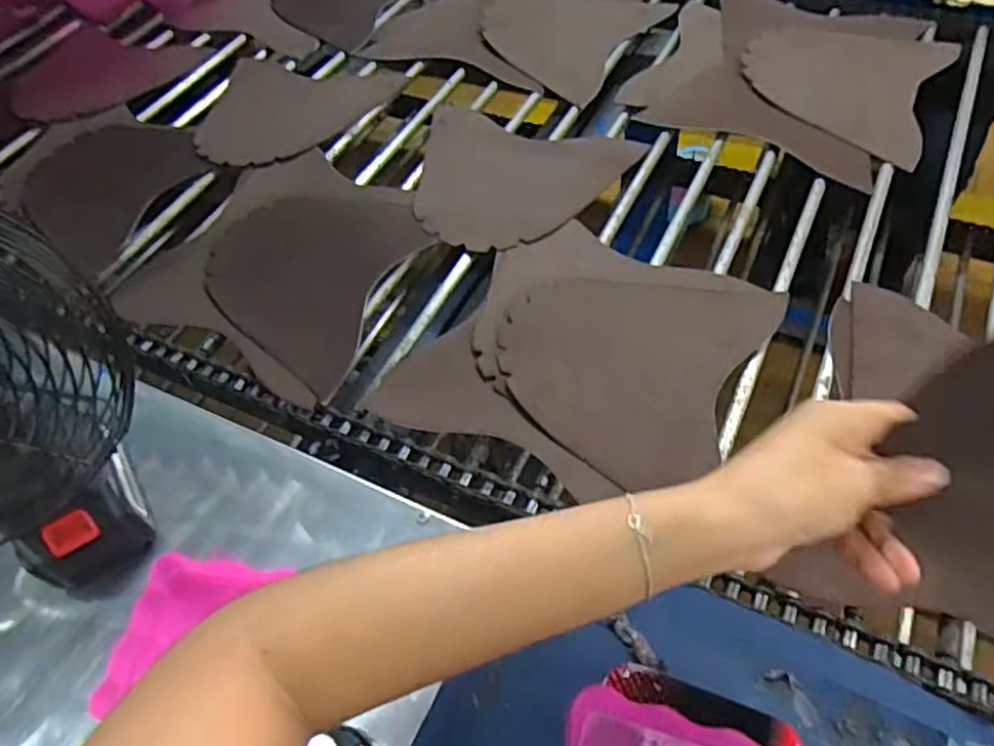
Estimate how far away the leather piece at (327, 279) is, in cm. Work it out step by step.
Endpoints: (390, 190), (267, 355)
Real span ≈ 20.4 cm
Apparent span = √((390 - 267)² + (355 - 190)²) = 206 px
Focal length ≈ 710 px
Distance = focal length × real span / apparent span = 710 × 20.4 / 206 = 70.3 cm
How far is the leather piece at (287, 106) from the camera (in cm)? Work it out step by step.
Endpoints: (193, 140), (406, 80)
Real span ≈ 27.7 cm
Apparent span = √((406 - 193)² + (140 - 80)²) = 221 px
Distance = focal length × real span / apparent span = 710 × 27.7 / 221 = 89.0 cm
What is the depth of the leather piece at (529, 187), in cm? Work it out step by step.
Endpoints: (436, 113), (645, 154)
Real span ≈ 23.2 cm
Apparent span = √((645 - 436)² + (154 - 113)²) = 213 px
Distance = focal length × real span / apparent span = 710 × 23.2 / 213 = 77.3 cm
